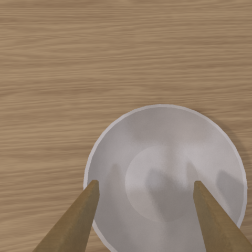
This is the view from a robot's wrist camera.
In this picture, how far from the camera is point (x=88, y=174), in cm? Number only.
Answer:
17.5
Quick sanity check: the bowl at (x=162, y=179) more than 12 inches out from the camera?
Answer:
nope
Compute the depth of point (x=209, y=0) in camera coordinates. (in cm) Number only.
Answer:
27.9
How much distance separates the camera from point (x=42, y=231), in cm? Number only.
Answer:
19.6
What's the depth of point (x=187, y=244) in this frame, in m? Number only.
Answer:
0.167
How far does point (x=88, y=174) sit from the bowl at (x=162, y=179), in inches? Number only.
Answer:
2.8
